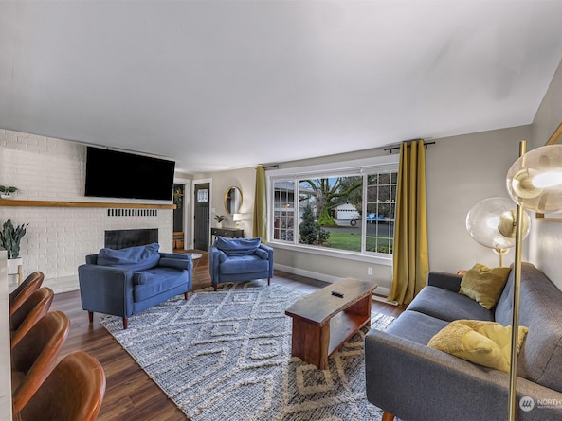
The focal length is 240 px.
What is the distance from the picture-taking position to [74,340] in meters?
2.32

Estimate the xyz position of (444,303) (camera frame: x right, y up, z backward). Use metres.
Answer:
(1.42, -0.80, -2.07)

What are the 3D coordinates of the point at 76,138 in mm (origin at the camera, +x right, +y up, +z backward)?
(-2929, 1031, -3595)

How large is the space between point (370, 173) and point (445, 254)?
1.54 metres

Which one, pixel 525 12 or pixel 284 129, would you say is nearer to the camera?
pixel 525 12

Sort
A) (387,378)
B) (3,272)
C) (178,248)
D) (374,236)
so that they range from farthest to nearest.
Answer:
(178,248), (374,236), (387,378), (3,272)

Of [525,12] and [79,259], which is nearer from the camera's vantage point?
[525,12]

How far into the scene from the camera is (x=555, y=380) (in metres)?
0.92

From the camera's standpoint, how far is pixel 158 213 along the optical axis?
15.9 ft

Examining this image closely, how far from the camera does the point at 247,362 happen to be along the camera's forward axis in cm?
196

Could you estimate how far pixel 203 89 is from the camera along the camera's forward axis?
6.53 ft

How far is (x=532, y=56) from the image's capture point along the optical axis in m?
1.45

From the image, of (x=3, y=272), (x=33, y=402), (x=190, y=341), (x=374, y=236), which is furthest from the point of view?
(x=374, y=236)

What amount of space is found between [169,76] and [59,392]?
1874 mm

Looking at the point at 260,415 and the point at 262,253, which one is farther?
the point at 262,253

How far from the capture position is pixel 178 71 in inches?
68.7

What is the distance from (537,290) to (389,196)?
231 centimetres

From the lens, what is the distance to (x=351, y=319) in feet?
8.30

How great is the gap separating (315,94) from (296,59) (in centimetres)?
49

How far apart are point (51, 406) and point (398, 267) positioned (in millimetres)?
3446

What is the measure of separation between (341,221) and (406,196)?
50.4 inches

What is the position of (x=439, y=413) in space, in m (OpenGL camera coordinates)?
(0.73, -0.94, -1.11)

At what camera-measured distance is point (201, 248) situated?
6.71 m
